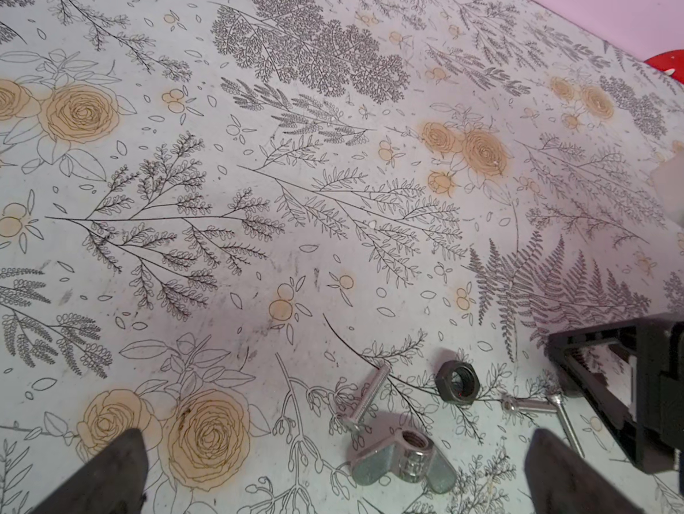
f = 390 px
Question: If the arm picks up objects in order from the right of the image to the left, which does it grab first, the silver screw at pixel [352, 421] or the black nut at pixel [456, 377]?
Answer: the black nut

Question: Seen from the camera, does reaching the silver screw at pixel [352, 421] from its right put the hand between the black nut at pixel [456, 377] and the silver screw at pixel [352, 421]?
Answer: yes

